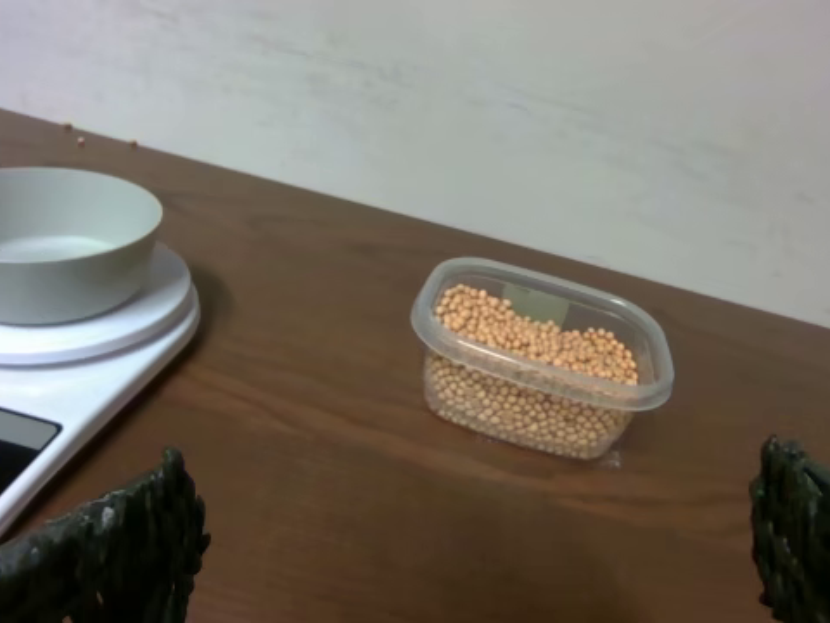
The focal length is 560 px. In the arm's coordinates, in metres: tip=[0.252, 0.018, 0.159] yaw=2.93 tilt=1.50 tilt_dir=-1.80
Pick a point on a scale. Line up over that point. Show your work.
Scale: pixel (25, 386)
Going straight down, the gripper lands: below the image
Offset right in the image ≈ -0.196 m
Offset up in the image ≈ 0.155 m
Image right, in the arm's axes = (cos(yaw), sin(yaw)) = (cos(2.93), sin(2.93)) = (-0.978, 0.210)
Image up, in the arm's axes = (-sin(yaw), cos(yaw)) = (-0.210, -0.978)
Move = offset right × image right + offset up × image up = -0.196 × (-0.978, 0.210) + 0.155 × (-0.210, -0.978) = (0.159, -0.193) m
New position = tip + move = (0.252, 0.018) + (0.159, -0.193) = (0.411, -0.175) m
Distance to move = √(0.159² + (-0.193)²) = 0.250 m
Lined up already (within 0.02 m)? 0.250 ≥ 0.02, so no
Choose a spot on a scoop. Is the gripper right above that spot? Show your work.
Scoop: pixel (35, 234)
Going straight down, the gripper lands: below the image
Offset right in the image ≈ -0.252 m
Offset up in the image ≈ 0.256 m
Image right, in the arm's axes = (cos(yaw), sin(yaw)) = (cos(2.93), sin(2.93)) = (-0.978, 0.210)
Image up, in the arm's axes = (-sin(yaw), cos(yaw)) = (-0.210, -0.978)
Move = offset right × image right + offset up × image up = -0.252 × (-0.978, 0.210) + 0.256 × (-0.210, -0.978) = (0.193, -0.303) m
New position = tip + move = (0.252, 0.018) + (0.193, -0.303) = (0.445, -0.285) m
Distance to move = √(0.193² + (-0.303)²) = 0.359 m
Lined up (within 0.02 m)? 0.359 ≥ 0.02, so no
